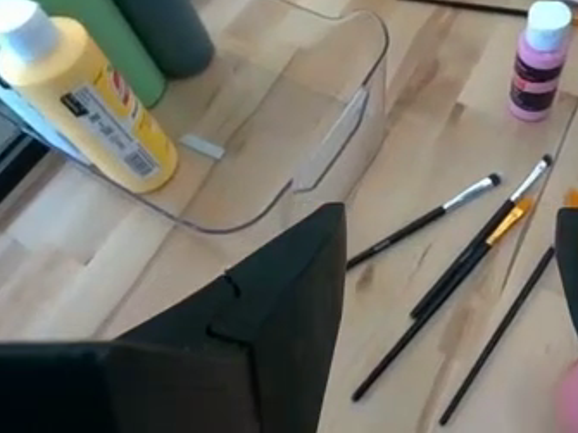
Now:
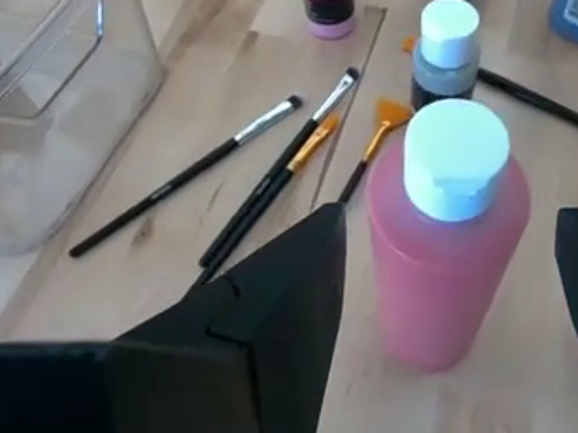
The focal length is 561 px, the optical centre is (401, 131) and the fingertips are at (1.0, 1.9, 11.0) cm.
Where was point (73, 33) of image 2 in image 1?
[348, 123]
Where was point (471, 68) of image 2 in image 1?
out of view
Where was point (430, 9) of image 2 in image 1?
out of view
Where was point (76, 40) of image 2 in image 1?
[347, 127]
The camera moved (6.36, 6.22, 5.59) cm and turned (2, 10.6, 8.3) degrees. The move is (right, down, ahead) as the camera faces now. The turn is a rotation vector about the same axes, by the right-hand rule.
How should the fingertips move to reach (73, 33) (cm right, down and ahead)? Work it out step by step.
In image 1: (348, 123)
Lens distortion: small
Without the rotation = (348, 123) rotated by (-2, -10.6, -8.3) degrees = (241, 158)
Shift in x = 241 − 73 = 168 px
Pixels from centre = 241 − 401 = -160 px
Depth = (focal length × move right − pixels from centre × move ahead) / shift = (561 × 6.36 − (-160) × 5.59) / 168 = (3567.96 − (-894.4)) / 168 = 4462.36 / 168 = 26.6 cm
Right of the camera ≈ -15.8 cm
Down from the camera ≈ -4.7 cm
Offset = (right, down, depth) − fingertips = (-15.8, -4.7, 26.6) − (1.0, 1.9, 11.0) = (-16.8, -6.6, 15.6) cm
Would the fingertips close on that exact spot? no
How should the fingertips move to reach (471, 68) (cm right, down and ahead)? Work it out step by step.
In image 1: out of view, so can't triangulate
Depth ≈ 27.1 cm
Right of the camera = (x − centre x) × depth / focal length = (471 − 401) × 27.1 / 561 = 3.4 cm
Down from the camera = (y − centre y) × depth / focal length = (68 − 131) × 27.1 / 561 = -3.0 cm
Offset = (right, down, depth) − fingertips = (3.4, -3.0, 27.1) − (1.0, 1.9, 11.0) = (2.4, -4.9, 16.1) cm
Would the fingertips close on that exact spot? no
